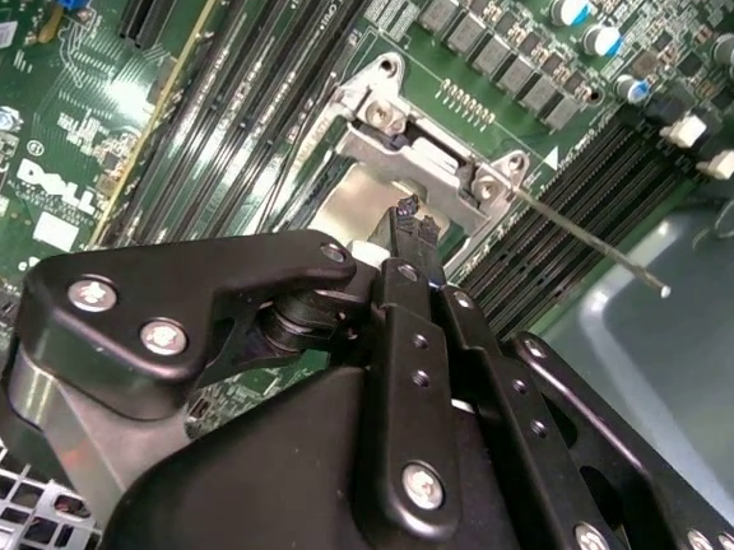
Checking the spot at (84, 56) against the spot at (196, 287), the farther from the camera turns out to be the spot at (84, 56).
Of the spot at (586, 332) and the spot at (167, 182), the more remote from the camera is the spot at (586, 332).
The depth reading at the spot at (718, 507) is 13.7cm.
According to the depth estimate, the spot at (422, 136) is 16.6cm from the camera.
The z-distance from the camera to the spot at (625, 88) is 15.9cm.
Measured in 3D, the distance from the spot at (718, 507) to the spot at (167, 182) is 19.1cm.
